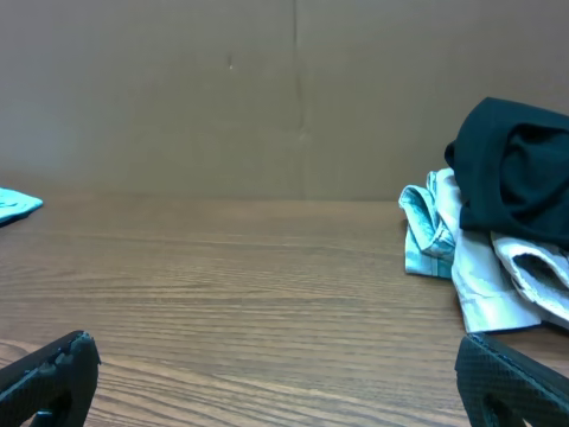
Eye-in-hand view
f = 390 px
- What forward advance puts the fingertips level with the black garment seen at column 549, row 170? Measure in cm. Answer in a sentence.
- In the pointing direction, the distance still to close between the jaws and the black garment seen at column 549, row 170 is 24.6 cm.
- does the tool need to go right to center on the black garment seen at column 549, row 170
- yes
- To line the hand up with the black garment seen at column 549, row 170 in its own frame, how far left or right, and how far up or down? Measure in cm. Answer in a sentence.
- Aligning the claw with the black garment seen at column 549, row 170 in gripper coordinates takes 23.5 cm right and 3.3 cm down.
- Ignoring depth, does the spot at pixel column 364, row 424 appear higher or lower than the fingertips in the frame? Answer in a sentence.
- The spot at pixel column 364, row 424 is lower in the frame.
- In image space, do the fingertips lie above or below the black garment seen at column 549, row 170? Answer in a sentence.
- In the picture, the fingertips are below the black garment seen at column 549, row 170.
